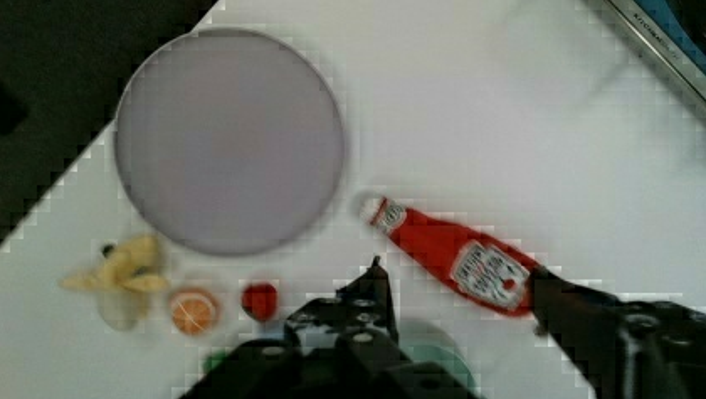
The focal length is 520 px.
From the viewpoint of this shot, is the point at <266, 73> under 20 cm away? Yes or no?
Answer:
No
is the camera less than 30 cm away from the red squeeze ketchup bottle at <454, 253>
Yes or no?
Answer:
No
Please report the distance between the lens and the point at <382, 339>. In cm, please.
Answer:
11.1
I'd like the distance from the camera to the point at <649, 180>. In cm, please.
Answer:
58.0
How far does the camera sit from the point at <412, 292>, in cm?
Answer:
58.0
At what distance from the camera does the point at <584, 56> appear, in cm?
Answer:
58.0
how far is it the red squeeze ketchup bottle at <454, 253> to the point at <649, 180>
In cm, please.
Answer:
23.9
